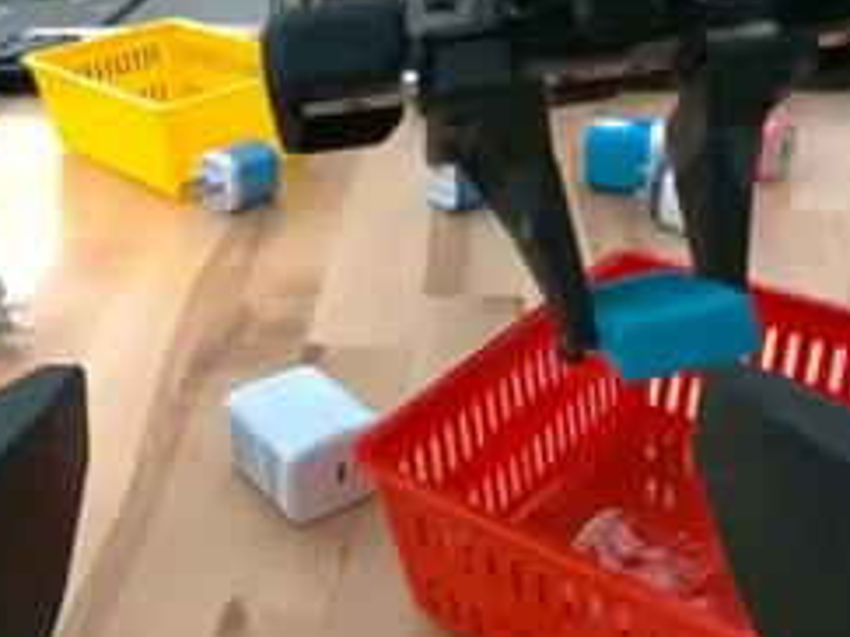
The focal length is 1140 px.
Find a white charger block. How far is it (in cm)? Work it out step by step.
Position in the image: (299, 418)
Edges: (281, 376), (330, 511)
Span in pixels = √((330 − 281)² + (511 − 376)²) = 144 px
Actual span ≈ 4.8 cm
Distance = focal length × actual span ÷ span in pixels = 1140 × 4.8 ÷ 144 = 38.0 cm
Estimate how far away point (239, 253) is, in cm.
54.2
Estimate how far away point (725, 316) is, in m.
0.276
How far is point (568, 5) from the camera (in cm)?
30.6
